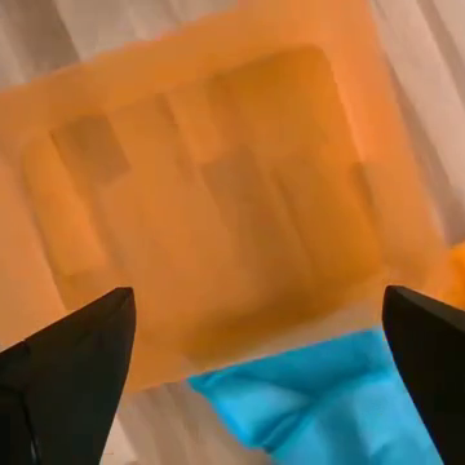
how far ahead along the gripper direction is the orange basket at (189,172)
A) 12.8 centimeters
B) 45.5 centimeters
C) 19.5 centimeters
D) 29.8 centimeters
C
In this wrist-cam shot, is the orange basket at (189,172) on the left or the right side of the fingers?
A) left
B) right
A
